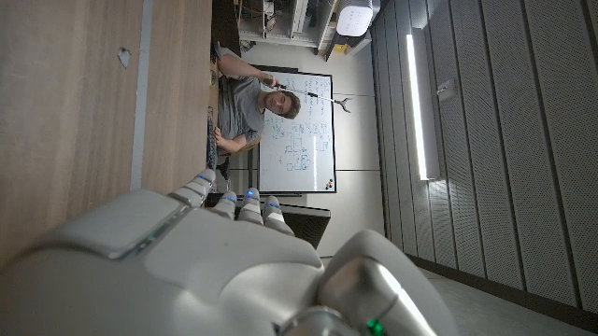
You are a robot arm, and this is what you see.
I need to know if the spot at (382, 196) is closer than 3 m to the camera.
Answer:
yes
Range to the spot at (514, 161)? (in m)
Answer:
The depth is 1.11 m.
Tell me the distance between the spot at (381, 191) and the spot at (382, 196). (in m)
Answer:
roughly 0.05 m
Give the 3D distance separating the spot at (334, 149) and the spot at (514, 161). (in m)
Answer:
Just about 1.21 m.
The spot at (381, 191) closer than 0.9 m to the lens?
Answer:
no
Depth-wise, which is further back, the spot at (334, 149) or the spot at (106, 177)?
Answer:
That would be the spot at (334, 149).
Who's closer to the camera, the spot at (113, 158) or the spot at (479, 42)?
Answer:
I'd say the spot at (113, 158).
